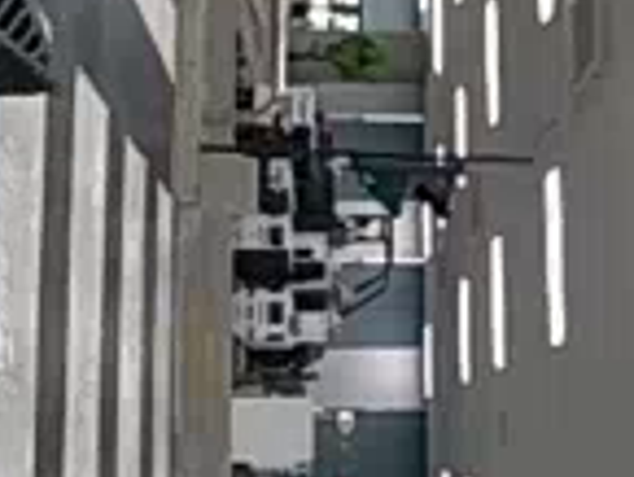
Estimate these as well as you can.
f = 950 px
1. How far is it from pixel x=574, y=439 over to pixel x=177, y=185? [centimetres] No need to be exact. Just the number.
317
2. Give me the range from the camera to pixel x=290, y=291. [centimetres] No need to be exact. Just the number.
956
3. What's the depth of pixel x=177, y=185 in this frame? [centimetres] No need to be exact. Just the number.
663
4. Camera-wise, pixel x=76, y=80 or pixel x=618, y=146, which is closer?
pixel x=76, y=80
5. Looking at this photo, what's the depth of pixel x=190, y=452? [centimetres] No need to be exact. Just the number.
686
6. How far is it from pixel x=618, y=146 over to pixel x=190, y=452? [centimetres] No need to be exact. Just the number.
369
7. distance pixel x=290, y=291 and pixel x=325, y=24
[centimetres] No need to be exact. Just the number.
562
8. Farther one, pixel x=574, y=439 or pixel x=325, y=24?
pixel x=325, y=24
